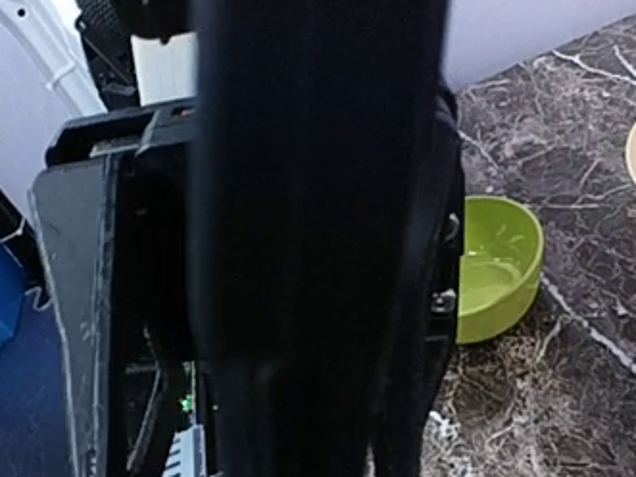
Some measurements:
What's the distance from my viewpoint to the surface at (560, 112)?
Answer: 581 mm
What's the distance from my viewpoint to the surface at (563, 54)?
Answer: 657 mm
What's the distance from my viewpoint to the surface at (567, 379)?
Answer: 369 mm
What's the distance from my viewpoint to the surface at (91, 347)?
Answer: 112 mm
